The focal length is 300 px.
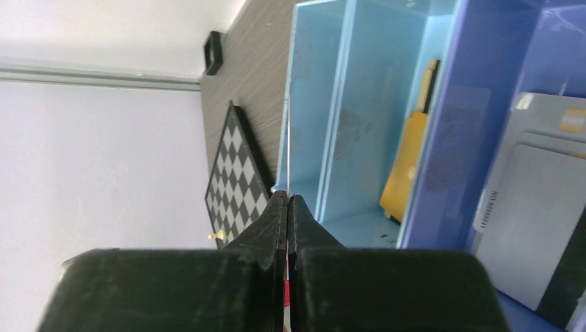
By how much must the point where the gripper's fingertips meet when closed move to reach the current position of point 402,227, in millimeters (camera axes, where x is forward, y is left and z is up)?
(17, -63, -17)

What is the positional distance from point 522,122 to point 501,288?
9.9 cm

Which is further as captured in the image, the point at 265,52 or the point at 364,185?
the point at 265,52

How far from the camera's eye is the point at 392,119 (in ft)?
0.772

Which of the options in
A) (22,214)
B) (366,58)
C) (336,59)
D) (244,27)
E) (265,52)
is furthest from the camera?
(22,214)

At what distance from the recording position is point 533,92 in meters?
0.163

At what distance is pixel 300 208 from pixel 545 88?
15.1cm

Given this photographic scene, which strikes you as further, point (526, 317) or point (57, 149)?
point (57, 149)

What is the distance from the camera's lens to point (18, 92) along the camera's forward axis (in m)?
0.662

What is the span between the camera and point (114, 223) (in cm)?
72.4

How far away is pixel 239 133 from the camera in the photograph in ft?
1.693

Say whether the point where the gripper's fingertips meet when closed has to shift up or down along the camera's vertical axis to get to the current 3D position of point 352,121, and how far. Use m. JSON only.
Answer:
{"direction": "up", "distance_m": 0.049}

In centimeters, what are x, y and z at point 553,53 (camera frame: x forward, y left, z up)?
(15.6, -13.6, 6.0)

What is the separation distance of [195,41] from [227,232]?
1.376 feet

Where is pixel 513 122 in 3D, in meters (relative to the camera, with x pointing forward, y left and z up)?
(0.166, -0.123, 0.025)

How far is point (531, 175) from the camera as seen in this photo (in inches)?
6.31

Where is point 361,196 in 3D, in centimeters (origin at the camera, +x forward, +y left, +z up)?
(24.6, -5.5, -2.5)

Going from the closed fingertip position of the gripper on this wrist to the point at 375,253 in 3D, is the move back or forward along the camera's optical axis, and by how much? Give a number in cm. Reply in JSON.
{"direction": "back", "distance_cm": 11.6}

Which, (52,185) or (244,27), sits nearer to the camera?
(244,27)

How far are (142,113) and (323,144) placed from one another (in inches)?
26.01

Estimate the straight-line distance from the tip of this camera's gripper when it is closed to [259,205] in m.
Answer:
0.319

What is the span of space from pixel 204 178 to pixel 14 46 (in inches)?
18.92

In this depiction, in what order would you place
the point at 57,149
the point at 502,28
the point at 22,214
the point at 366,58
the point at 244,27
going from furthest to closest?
1. the point at 57,149
2. the point at 22,214
3. the point at 244,27
4. the point at 366,58
5. the point at 502,28

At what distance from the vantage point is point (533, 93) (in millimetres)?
158

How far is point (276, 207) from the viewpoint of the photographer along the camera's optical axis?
12.0 cm

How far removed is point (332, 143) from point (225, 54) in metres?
0.484

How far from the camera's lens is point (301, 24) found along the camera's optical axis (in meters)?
0.245
